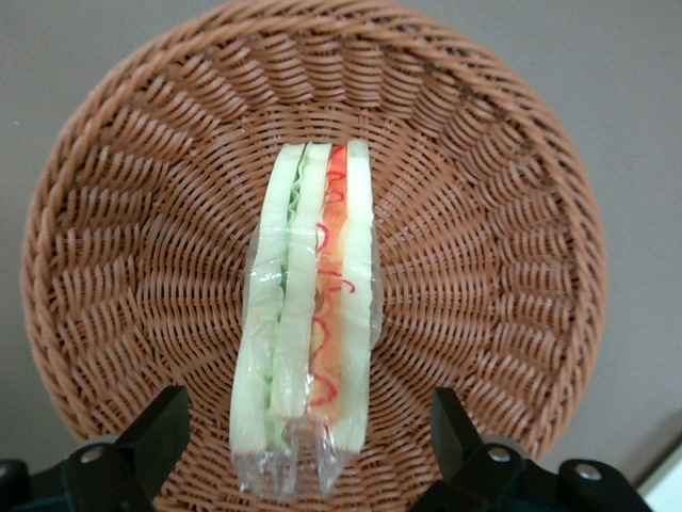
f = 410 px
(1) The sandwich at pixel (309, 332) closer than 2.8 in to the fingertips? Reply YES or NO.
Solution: YES
